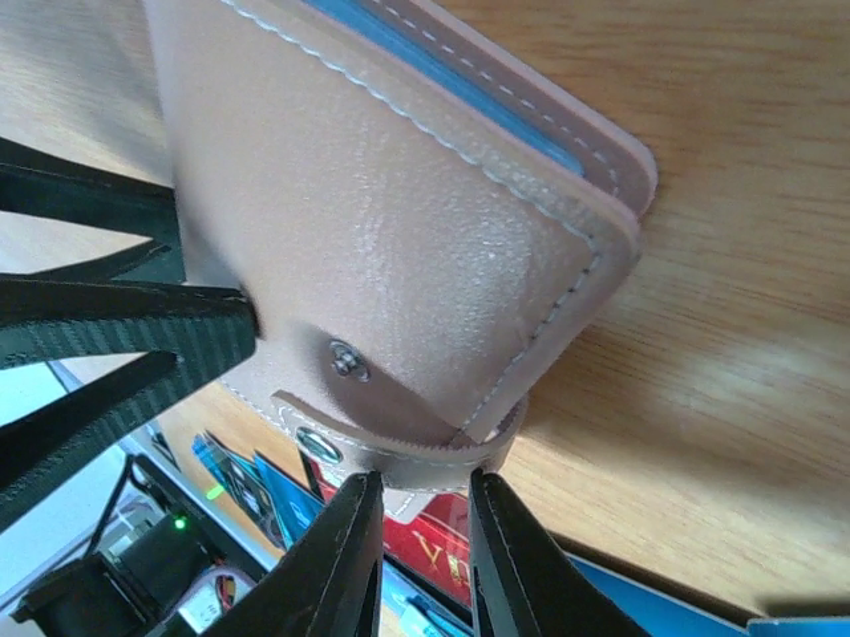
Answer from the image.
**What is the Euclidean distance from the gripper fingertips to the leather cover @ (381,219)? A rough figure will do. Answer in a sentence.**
The leather cover @ (381,219) lies roughly 2in from the fingertips.

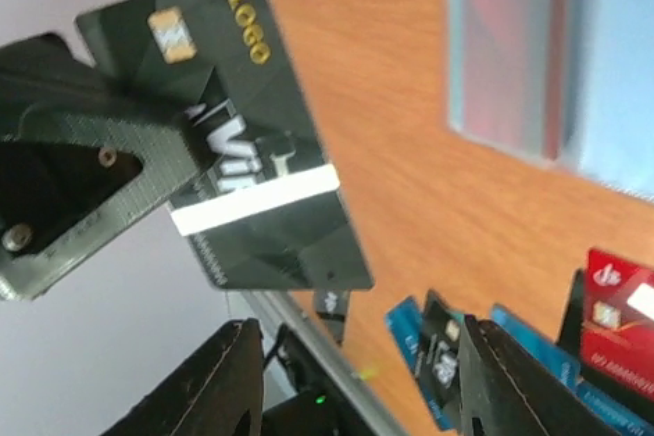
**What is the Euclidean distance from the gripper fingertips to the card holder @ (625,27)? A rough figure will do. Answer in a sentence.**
The card holder @ (625,27) lies roughly 6in from the fingertips.

